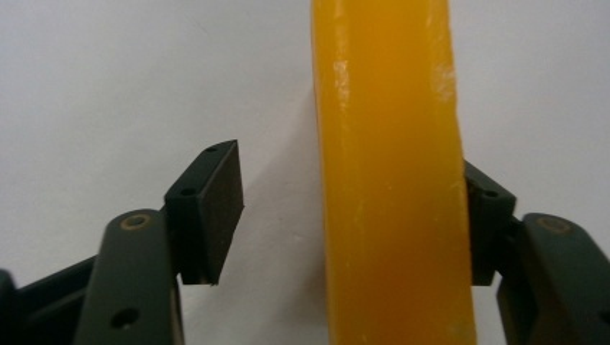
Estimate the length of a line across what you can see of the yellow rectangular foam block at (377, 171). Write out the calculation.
Physical span: about 2.9 cm
Opposite edges: (324, 175), (462, 167)
Span in pixels = sqrt((462 - 324)^2 + (175 - 167)^2) = 138 px
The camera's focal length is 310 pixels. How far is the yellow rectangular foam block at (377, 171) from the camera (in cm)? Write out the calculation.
Distance from the camera = focal length * physical span / span in pixels = 310 * 2.9 / 138 = 6.5 cm
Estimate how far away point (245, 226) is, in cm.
13.2
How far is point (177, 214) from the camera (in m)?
0.075
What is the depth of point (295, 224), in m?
0.132
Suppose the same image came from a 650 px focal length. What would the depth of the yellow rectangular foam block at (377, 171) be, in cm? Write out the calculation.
Distance from the camera = focal length * physical span / span in pixels = 650 * 2.9 / 138 = 13.7 cm
